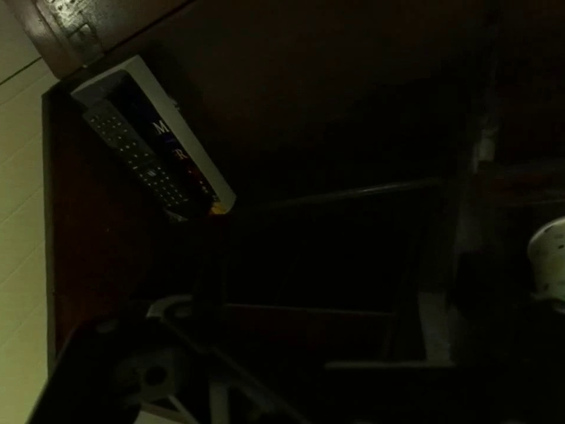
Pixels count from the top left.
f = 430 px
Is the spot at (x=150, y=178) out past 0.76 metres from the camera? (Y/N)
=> N.
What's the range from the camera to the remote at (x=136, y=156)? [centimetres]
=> 45.7 centimetres.
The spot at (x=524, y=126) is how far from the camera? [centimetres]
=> 33.6 centimetres.
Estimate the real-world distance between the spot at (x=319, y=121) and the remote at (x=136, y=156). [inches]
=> 7.8 inches.
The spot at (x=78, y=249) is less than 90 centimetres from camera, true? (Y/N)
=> Y.
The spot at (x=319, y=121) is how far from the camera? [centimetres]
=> 40.5 centimetres.
